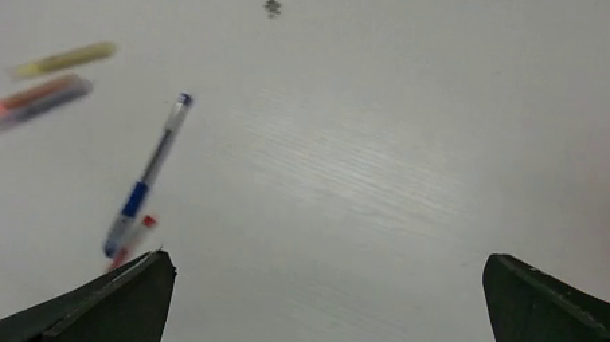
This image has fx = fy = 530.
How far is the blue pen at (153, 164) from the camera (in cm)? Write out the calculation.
Real size ≈ 14.8 cm
Edge pixels: (106, 255), (189, 96)
Size in the image = √((189 − 106)² + (255 − 96)²) = 179 px
Depth = focal length × real size ÷ size in the image = 530 × 14.8 ÷ 179 = 43.8 cm
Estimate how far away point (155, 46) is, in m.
0.478
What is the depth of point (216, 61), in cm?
45.4
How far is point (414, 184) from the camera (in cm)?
37.5
